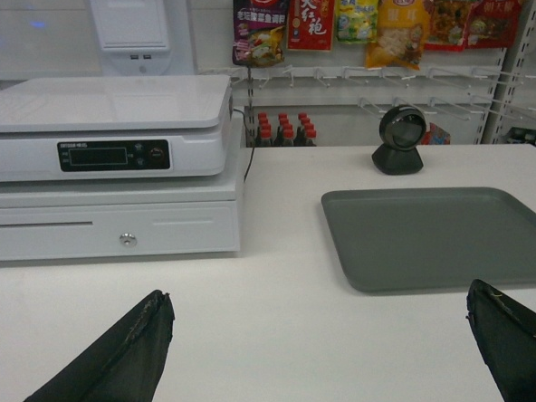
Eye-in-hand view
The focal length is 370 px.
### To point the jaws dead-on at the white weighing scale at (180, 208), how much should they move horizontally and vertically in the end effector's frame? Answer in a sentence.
You'd move 139 millimeters left and 162 millimeters down.

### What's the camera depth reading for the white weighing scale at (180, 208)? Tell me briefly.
About 471 millimeters from the camera.

